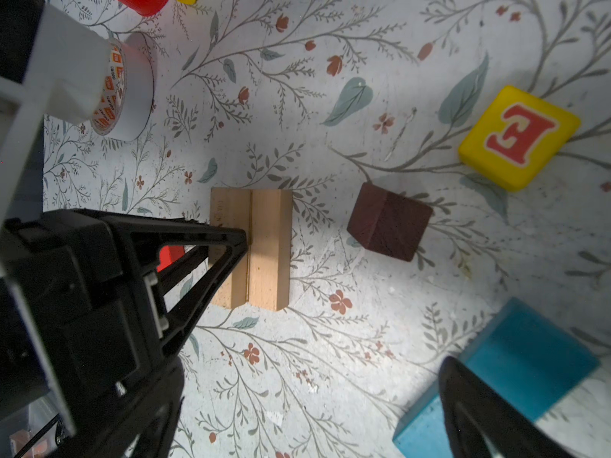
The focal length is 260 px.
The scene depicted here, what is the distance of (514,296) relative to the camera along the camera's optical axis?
114mm

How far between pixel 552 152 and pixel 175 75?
0.929 ft

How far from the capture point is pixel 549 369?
99 mm

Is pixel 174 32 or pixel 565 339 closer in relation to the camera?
pixel 565 339

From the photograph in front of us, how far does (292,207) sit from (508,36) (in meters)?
0.14

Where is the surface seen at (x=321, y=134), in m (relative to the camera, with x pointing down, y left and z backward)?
(-0.057, -0.010, -0.164)

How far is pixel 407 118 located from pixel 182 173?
0.652 ft

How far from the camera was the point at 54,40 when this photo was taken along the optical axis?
0.09m

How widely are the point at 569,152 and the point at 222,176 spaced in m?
0.21

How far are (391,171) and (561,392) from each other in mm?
112

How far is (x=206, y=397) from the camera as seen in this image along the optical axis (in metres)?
0.23

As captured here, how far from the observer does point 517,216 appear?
0.11 metres

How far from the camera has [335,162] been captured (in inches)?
6.27

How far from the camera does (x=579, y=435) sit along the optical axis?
105mm

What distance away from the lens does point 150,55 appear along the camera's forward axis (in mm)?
265

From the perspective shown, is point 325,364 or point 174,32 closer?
point 325,364

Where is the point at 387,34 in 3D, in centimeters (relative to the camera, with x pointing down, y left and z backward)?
(-10.2, -4.6, -14.0)

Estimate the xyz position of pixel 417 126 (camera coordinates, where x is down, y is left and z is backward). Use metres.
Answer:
(-0.051, -0.059, -0.134)

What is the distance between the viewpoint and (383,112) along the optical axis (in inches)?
5.62

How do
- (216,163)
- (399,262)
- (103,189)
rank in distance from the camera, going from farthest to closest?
(103,189) → (216,163) → (399,262)

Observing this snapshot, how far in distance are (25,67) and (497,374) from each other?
20.5cm

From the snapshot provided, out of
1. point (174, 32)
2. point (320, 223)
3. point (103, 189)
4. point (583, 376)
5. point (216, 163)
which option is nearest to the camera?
point (583, 376)

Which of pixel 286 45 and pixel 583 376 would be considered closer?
pixel 583 376
